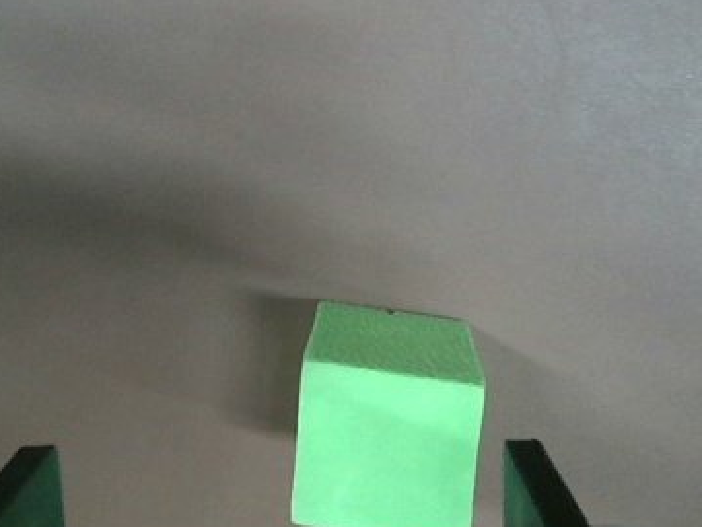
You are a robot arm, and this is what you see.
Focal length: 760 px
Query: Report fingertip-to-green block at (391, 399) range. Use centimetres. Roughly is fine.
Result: The gap between the jaw tips and the green block at (391, 399) is about 9 cm.
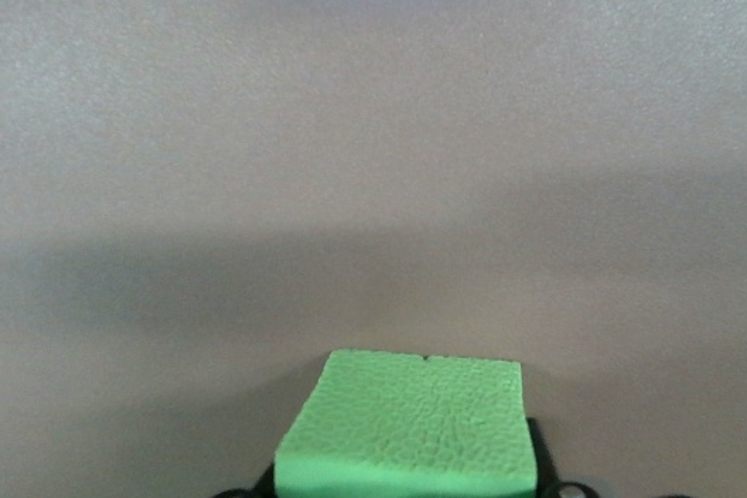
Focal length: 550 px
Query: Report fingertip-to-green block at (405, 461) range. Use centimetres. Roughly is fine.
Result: The gap between the jaw tips and the green block at (405, 461) is about 5 cm.
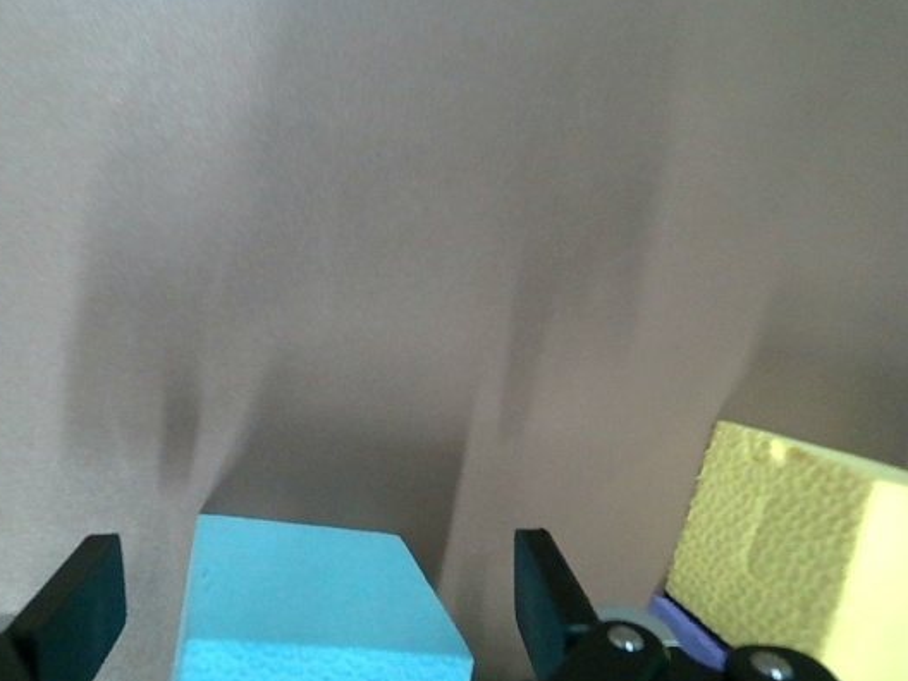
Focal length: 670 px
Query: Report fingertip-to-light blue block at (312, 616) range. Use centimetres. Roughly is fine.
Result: The gap between the jaw tips and the light blue block at (312, 616) is about 3 cm.
